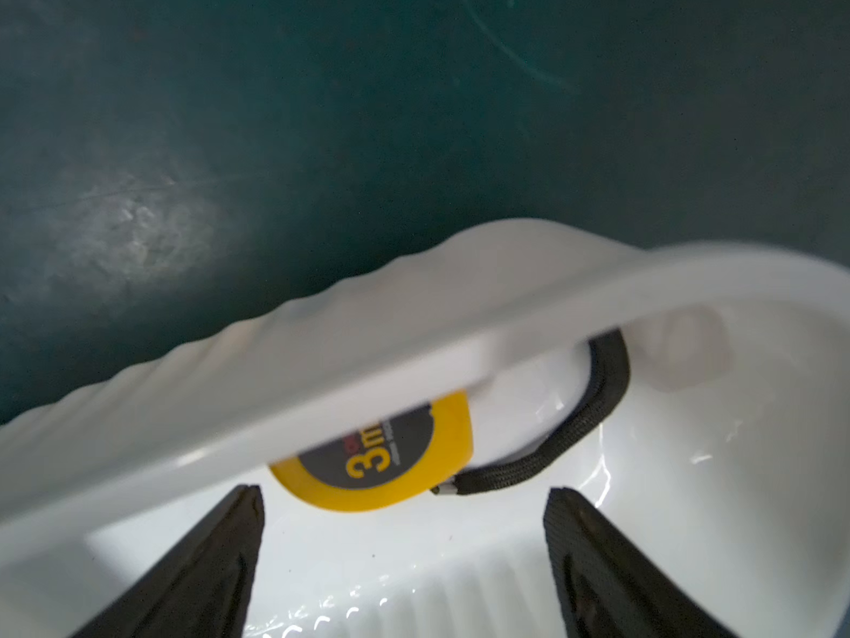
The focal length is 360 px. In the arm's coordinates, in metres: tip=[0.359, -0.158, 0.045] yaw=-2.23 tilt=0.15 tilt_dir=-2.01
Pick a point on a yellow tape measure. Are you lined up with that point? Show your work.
Yellow tape measure: at (374, 467)
Spot straight below the gripper: (402, 486)
Error right in the picture ≈ -0.008 m
Error up in the picture ≈ 0.008 m
Picture right, in the arm's axes = (cos(yaw), sin(yaw)) = (cos(-2.23), sin(-2.23)) = (-0.612, -0.790)
Picture up, in the arm's axes = (-sin(yaw), cos(yaw)) = (0.790, -0.612)
Move = error right * picture right + error up * picture up = -0.008 * (-0.612, -0.790) + 0.008 * (0.790, -0.612) = (0.011, 0.001) m
Target = tip + move = (0.359, -0.158) + (0.011, 0.001) = (0.370, -0.157) m
Distance to move = sqrt(0.011^2 + 0.001^2) = 0.011 m
Lined up (within 0.02 m)? 0.011 < 0.02, so yes
